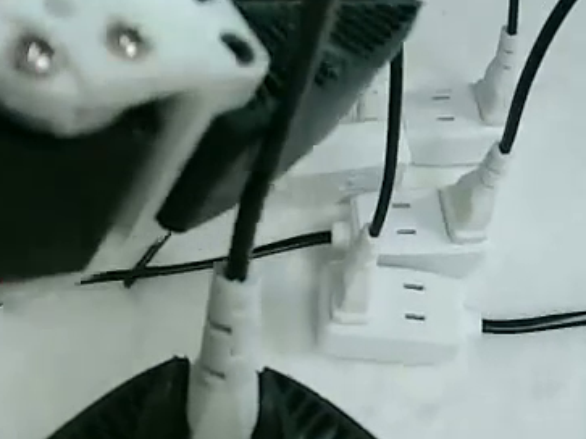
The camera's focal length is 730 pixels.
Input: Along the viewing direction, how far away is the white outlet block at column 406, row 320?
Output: 10.4 inches
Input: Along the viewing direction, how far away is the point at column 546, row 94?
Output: 13.0 inches
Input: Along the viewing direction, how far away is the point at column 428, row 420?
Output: 9.7 inches
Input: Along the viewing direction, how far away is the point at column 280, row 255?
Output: 11.0 inches
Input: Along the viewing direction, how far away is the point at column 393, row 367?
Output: 10.1 inches
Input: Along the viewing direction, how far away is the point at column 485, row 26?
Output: 13.9 inches
